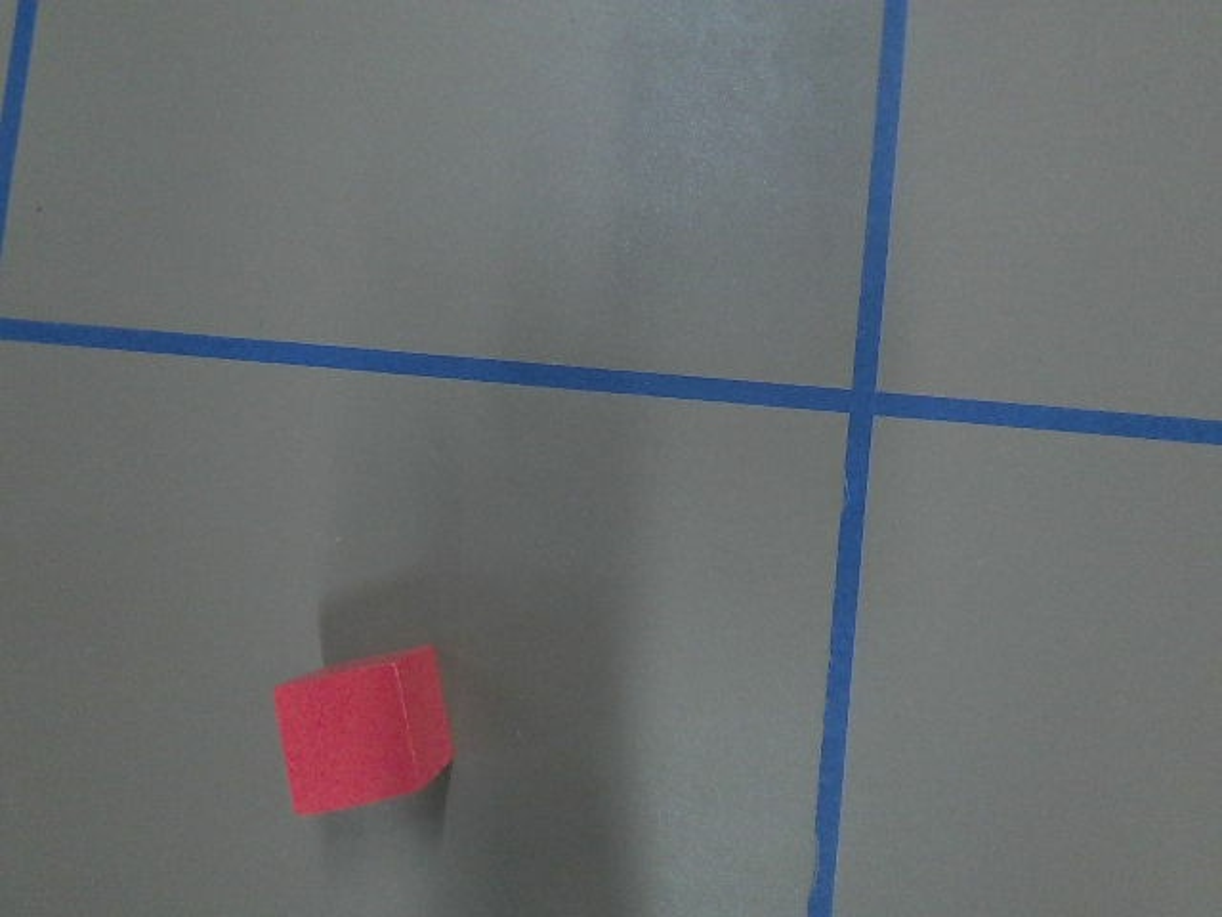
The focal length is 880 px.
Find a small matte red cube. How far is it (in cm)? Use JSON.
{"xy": [363, 725], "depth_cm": 33.4}
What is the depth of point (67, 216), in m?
0.41
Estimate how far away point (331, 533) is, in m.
0.39
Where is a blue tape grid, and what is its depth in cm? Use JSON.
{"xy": [863, 402], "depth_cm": 38.2}
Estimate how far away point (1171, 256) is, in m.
0.38
